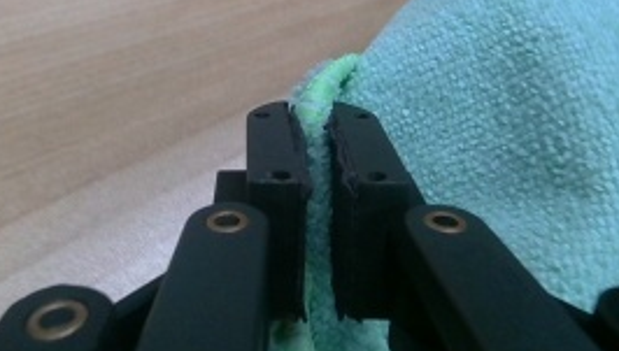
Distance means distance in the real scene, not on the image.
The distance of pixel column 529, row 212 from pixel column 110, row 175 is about 0.095 m.
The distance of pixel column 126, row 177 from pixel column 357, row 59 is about 0.067 m.
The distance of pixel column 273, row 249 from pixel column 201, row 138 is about 0.060 m.
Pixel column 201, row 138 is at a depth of 0.134 m.
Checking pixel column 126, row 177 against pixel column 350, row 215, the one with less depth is pixel column 350, row 215.
